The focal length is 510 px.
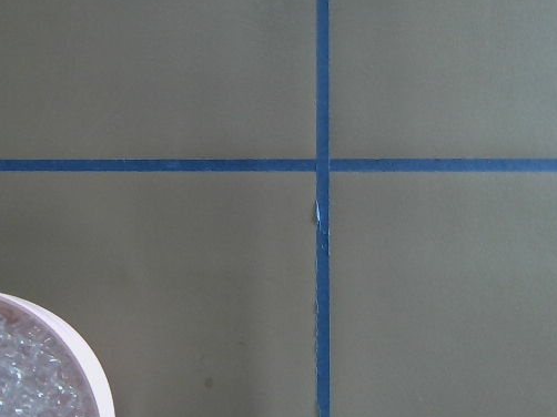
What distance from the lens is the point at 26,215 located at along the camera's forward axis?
0.42m

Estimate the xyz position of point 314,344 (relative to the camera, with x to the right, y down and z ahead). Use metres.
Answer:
(0.027, 0.104, 0.402)

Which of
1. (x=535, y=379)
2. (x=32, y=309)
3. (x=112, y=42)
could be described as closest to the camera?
(x=32, y=309)

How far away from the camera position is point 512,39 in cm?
41.6

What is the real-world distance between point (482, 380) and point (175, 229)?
0.26m

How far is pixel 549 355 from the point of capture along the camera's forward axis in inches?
15.60

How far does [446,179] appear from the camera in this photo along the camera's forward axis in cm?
40.9

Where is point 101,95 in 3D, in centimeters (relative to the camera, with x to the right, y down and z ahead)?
(-15.0, -9.5, 42.4)

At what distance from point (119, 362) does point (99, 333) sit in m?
0.03

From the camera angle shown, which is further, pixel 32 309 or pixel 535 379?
pixel 535 379

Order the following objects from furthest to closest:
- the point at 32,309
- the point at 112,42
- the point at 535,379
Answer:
the point at 112,42
the point at 535,379
the point at 32,309

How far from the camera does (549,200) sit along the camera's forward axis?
40.5 centimetres

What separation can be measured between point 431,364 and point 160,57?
1.072ft

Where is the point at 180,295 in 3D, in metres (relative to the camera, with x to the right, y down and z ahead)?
(-0.078, 0.069, 0.408)

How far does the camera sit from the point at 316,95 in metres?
0.42

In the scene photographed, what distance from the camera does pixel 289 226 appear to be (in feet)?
1.34

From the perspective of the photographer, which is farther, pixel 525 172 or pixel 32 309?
pixel 525 172

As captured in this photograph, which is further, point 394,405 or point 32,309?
point 394,405

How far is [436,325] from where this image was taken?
0.40 metres

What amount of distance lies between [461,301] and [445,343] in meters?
0.03

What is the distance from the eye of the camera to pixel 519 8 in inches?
16.45

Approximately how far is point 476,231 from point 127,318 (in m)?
0.28

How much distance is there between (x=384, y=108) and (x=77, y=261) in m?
0.28
